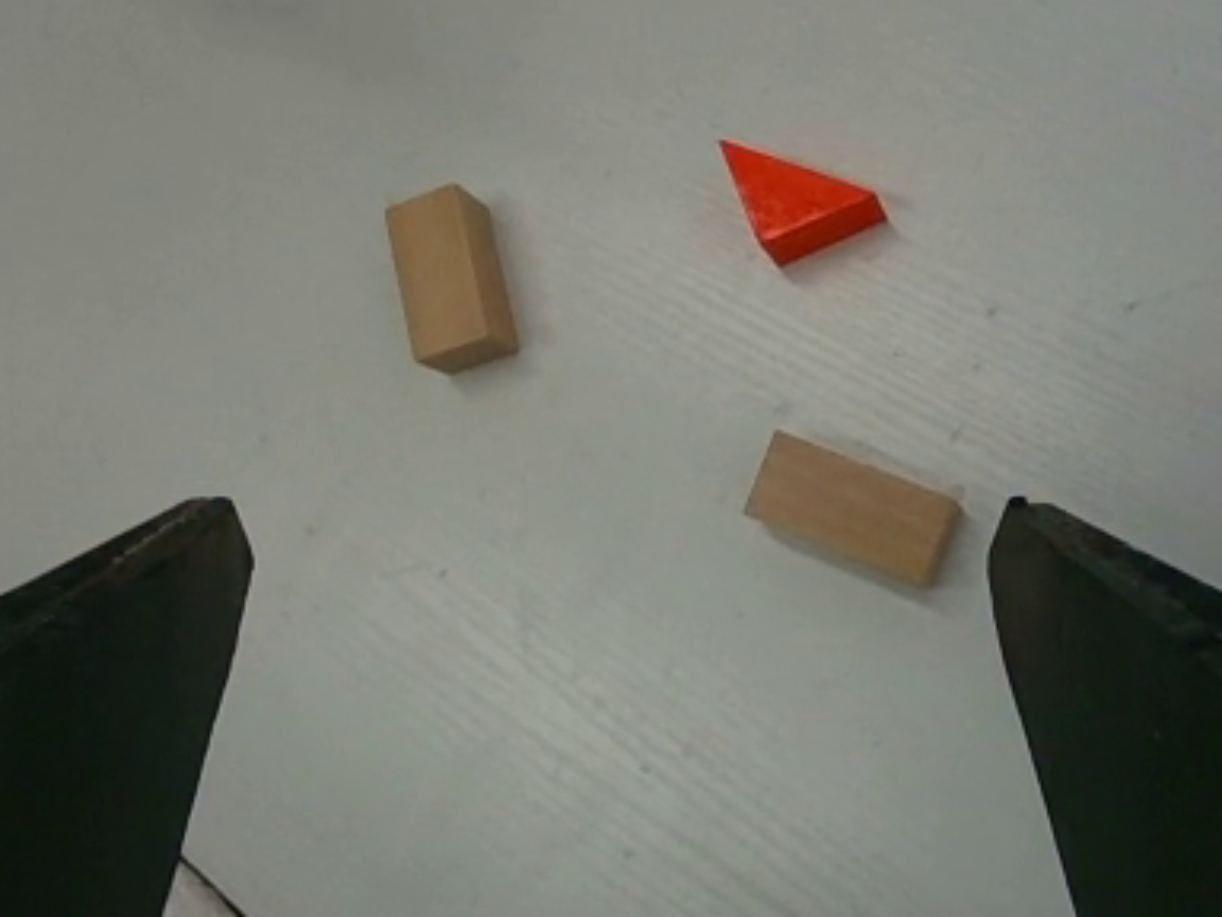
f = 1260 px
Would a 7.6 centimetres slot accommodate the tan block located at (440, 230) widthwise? Yes
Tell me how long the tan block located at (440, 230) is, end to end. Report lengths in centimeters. 5.3
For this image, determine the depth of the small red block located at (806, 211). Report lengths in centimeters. 33.8
